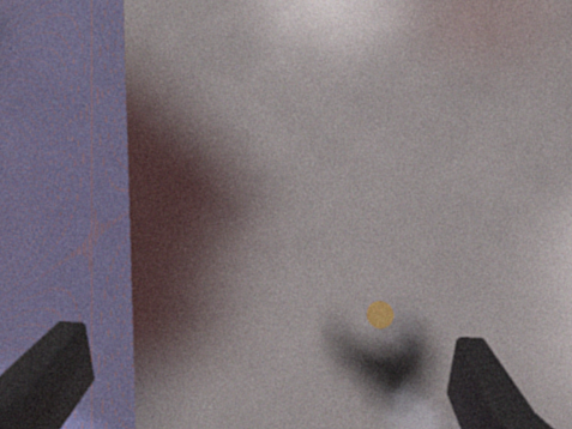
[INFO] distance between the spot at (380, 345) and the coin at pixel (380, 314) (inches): 1.0
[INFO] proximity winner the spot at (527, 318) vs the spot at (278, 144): spot at (527, 318)
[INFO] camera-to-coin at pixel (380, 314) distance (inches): 14.0
